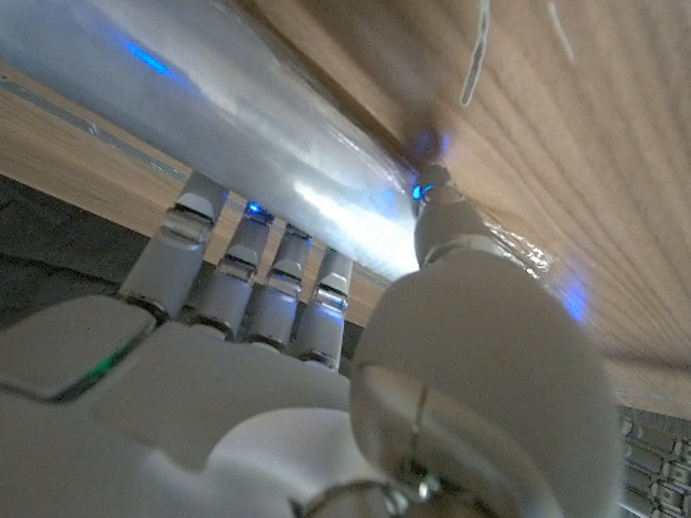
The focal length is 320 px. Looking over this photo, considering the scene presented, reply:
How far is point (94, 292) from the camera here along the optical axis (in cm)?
45.9

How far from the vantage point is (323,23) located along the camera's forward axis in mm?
99

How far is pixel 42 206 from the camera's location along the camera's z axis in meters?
0.419

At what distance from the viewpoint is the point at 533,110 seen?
0.366 ft

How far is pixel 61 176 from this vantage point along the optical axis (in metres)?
0.291

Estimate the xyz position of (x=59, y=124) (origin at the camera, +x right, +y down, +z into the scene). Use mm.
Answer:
(-191, -83, 200)

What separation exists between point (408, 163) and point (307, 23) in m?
0.060

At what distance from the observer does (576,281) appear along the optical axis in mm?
221

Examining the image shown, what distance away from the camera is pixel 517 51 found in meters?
0.095

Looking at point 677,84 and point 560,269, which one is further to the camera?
point 560,269

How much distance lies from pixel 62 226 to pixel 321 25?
523 millimetres

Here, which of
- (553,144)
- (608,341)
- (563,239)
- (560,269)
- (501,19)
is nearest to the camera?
(501,19)

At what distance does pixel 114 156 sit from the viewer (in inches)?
8.73

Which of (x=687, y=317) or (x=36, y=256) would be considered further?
(x=36, y=256)

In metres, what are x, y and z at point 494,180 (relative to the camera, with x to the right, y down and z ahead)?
(0.065, -0.032, 0.148)

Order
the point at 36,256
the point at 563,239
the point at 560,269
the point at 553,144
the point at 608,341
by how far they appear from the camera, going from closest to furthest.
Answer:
1. the point at 553,144
2. the point at 563,239
3. the point at 560,269
4. the point at 608,341
5. the point at 36,256

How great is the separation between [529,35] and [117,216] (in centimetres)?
42.7

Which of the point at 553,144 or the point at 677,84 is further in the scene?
the point at 553,144

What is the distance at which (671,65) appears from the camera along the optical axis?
91mm

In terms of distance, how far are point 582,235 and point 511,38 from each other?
117 millimetres

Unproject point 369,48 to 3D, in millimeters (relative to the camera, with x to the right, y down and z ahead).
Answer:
(7, -62, 104)

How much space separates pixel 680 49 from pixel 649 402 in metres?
0.719
